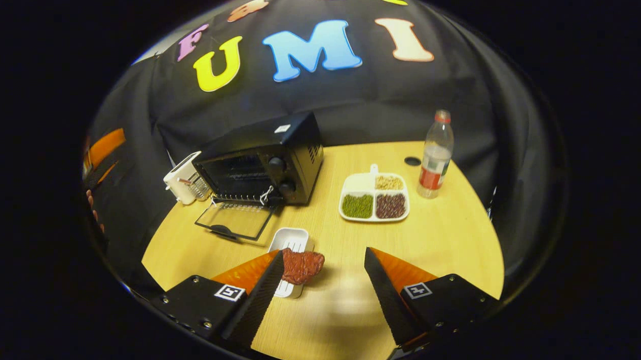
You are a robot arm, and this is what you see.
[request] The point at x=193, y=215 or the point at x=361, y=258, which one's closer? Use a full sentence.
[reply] When the point at x=361, y=258 and the point at x=193, y=215 are compared by distance to the camera, the closer is the point at x=361, y=258.
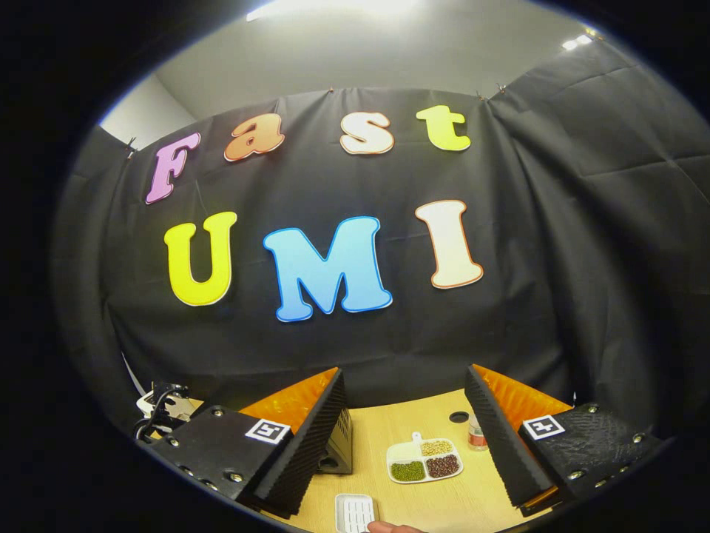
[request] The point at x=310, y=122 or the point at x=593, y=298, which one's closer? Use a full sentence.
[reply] When the point at x=593, y=298 and the point at x=310, y=122 are compared by distance to the camera, the closer is the point at x=593, y=298.
